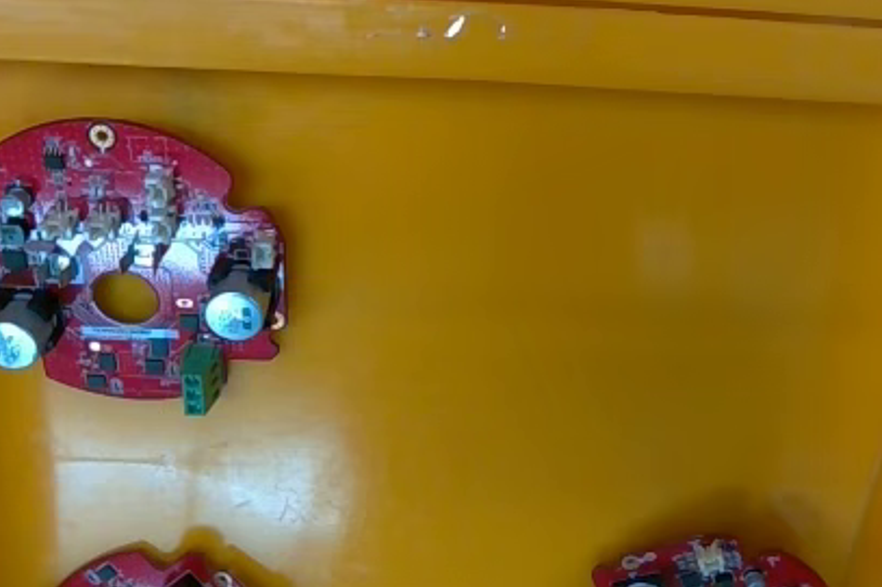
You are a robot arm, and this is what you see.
Check this for me: is the green connector block @ (x=200, y=369) narrower than 3 centimetres?
A: No
B: Yes
-> B
Should the green connector block @ (x=200, y=369) go left or right if it is to be horizontally centred in this photo?
A: right
B: left
-> A
